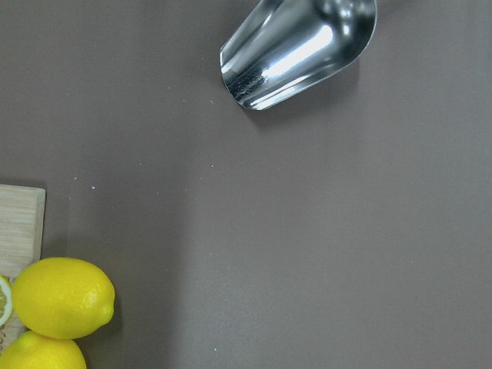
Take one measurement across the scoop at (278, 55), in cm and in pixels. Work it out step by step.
Actual size ≈ 12.7 cm
Edge pixels: (219, 55), (359, 55)
Size in the image = 359 - 219 = 140 px
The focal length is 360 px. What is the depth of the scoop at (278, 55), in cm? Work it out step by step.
Distance from the camera = focal length · actual size / size in the image = 360 · 12.7 / 140 = 32.7 cm
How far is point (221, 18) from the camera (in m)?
0.352
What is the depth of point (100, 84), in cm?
35.1
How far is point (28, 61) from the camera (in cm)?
35.1
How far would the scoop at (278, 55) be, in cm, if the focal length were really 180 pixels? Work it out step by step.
Distance from the camera = focal length · actual size / size in the image = 180 · 12.7 / 140 = 16.3 cm
